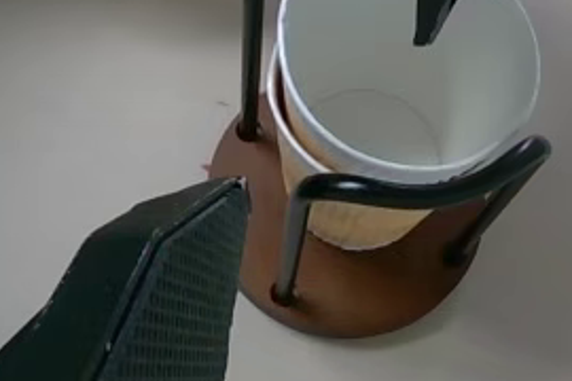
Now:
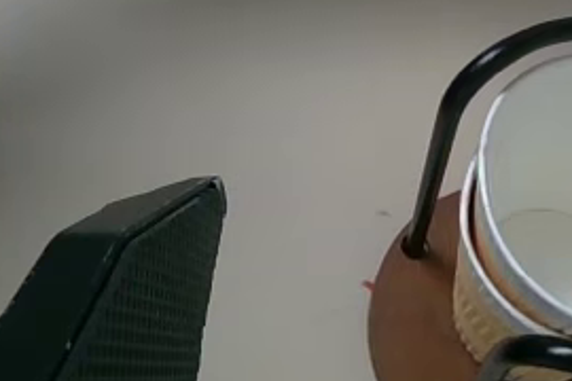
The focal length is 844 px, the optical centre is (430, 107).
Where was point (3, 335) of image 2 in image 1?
on the gripper
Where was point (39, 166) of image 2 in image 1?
out of view
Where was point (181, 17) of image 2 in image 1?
out of view
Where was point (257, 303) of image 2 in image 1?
[95, 190]
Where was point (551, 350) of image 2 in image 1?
[345, 184]
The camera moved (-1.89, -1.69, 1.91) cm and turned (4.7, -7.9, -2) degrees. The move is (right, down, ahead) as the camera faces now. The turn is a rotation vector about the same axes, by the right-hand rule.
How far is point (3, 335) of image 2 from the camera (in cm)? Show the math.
In image 1: it moves with the camera, so can't triangulate
Depth ~ 6.7 cm
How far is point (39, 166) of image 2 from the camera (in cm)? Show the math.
In image 1: out of view, so can't triangulate
Depth ~ 30.7 cm
